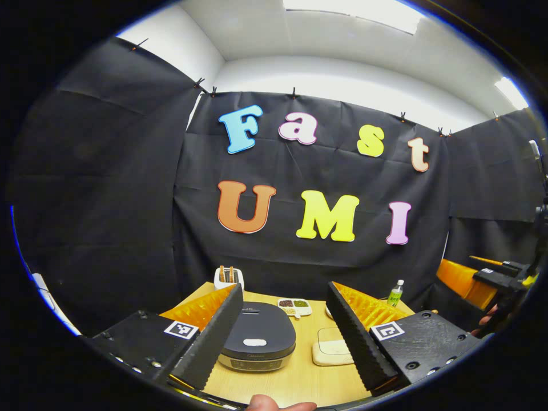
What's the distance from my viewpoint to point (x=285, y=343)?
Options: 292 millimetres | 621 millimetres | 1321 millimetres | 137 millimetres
292 millimetres
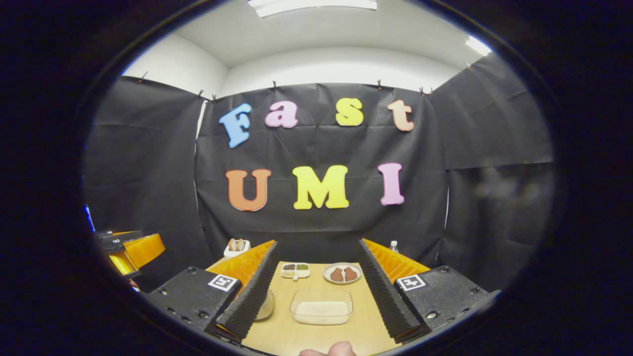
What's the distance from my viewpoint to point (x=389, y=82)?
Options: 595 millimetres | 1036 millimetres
1036 millimetres
